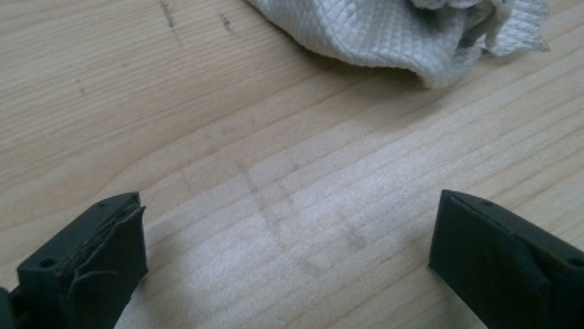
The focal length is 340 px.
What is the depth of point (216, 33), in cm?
13.9
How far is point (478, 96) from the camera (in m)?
0.121
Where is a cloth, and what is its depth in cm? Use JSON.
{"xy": [406, 30], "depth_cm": 10.5}
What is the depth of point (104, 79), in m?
0.133
